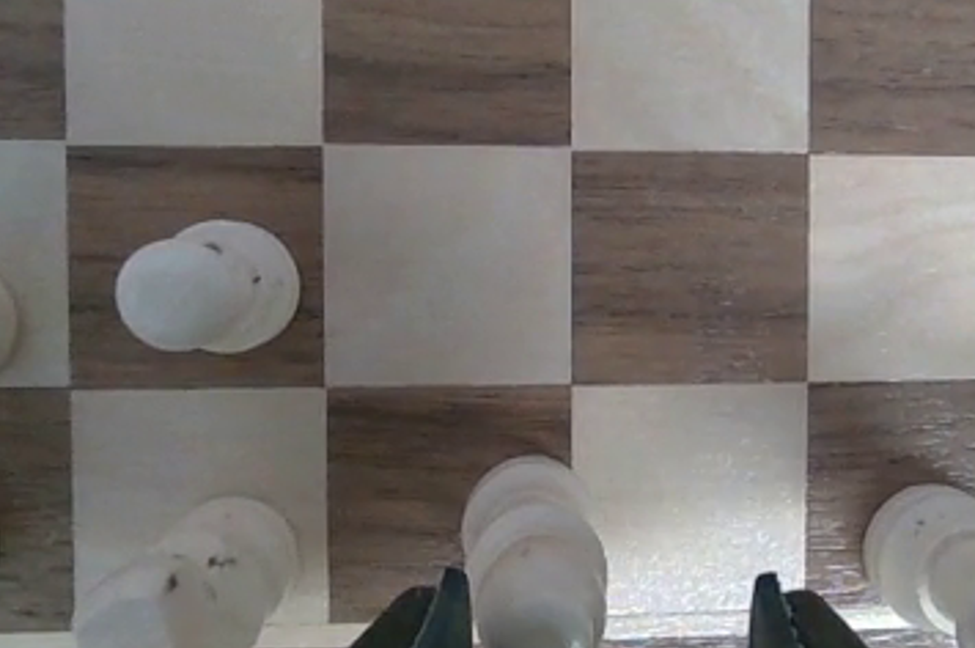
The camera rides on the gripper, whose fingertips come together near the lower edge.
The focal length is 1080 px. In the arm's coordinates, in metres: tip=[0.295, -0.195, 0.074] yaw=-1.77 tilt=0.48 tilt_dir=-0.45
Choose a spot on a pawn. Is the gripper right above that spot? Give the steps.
Pawn: pixel (215, 286)
Spot straight below the gripper: (613, 639)
Offset right in the picture ≈ -0.038 m
Offset up in the picture ≈ 0.032 m
Picture right, in the arm's axes = (cos(yaw), sin(yaw)) = (cos(-1.77), sin(-1.77)) = (-0.198, -0.980)
Picture up, in the arm's axes = (-sin(yaw), cos(yaw)) = (0.980, -0.198)
Move = offset right · picture right + offset up · picture up = -0.038 · (-0.198, -0.980) + 0.032 · (0.980, -0.198) = (0.039, 0.031) m
Goal = tip + move = (0.295, -0.195) + (0.039, 0.031) = (0.334, -0.164) m
Distance to move = √(0.039² + 0.031²) = 0.050 m
Lined up (within 0.02 m)? 0.050 ≥ 0.02, so no
